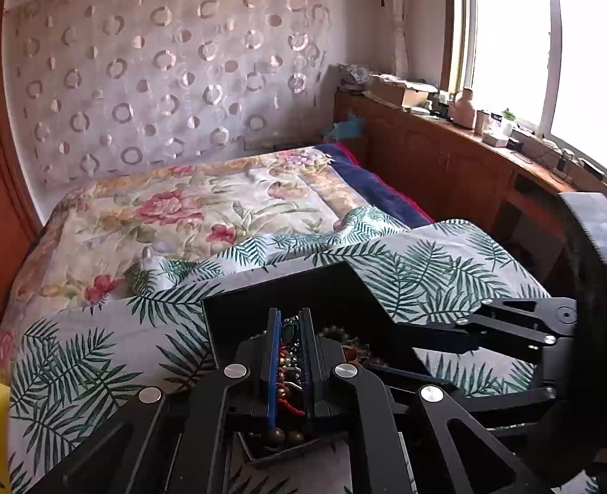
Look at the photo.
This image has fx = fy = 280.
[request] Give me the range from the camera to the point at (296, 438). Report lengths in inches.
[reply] approx. 5.9 in
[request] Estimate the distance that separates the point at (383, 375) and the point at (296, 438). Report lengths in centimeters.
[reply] approx. 7.5 cm
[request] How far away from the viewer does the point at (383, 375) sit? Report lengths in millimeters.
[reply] approx. 135 mm
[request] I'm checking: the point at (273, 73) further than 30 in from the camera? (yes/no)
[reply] yes
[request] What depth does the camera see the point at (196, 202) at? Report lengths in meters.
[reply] approx. 0.959 m
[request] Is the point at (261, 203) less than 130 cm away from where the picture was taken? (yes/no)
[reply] yes
